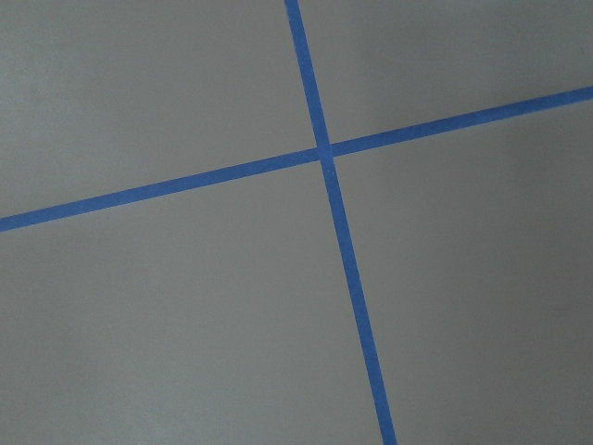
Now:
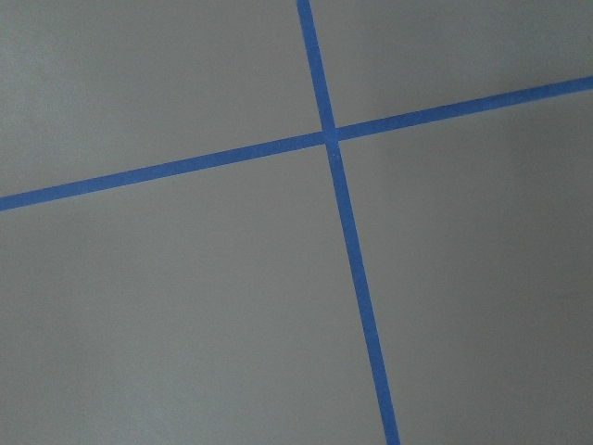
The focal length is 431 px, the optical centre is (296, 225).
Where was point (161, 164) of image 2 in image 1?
[157, 183]
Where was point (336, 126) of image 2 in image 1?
[331, 142]
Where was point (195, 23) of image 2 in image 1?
[188, 42]
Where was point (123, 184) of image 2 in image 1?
[119, 204]
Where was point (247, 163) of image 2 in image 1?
[243, 181]
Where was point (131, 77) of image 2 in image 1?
[125, 97]
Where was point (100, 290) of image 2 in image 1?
[98, 310]
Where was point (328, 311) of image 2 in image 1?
[326, 327]
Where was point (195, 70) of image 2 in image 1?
[189, 89]
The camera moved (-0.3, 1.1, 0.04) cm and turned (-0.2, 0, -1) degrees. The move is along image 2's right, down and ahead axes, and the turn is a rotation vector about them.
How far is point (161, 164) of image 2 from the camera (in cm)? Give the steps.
Match in image 1: (157, 183)
Lens distortion: small
Without the rotation = (157, 183) rotated by (0.2, 0, 1) degrees = (158, 179)
Disparity in y = 179 - 164 = 15 px
Pixels from centre = 179 - 225 = -46 px
Depth = (focal length * move down - pixels from centre * move ahead) / disparity = (431 * 1.1 - (-46) * 0.04) / 15 = (474.1 - (-1.84)) / 15 = 475.94 / 15 = 31.7 cm
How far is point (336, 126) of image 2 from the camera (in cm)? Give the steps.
Match in image 1: (331, 142)
Lens distortion: small
Without the rotation = (331, 142) rotated by (0.2, 0, 1) degrees = (332, 141)
Disparity in y = 141 - 126 = 15 px
Pixels from centre = 141 - 225 = -84 px
Depth = (focal length * move down - pixels from centre * move ahead) / disparity = (431 * 1.1 - (-84) * 0.04) / 15 = (474.1 - (-3.36)) / 15 = 477.46 / 15 = 31.8 cm
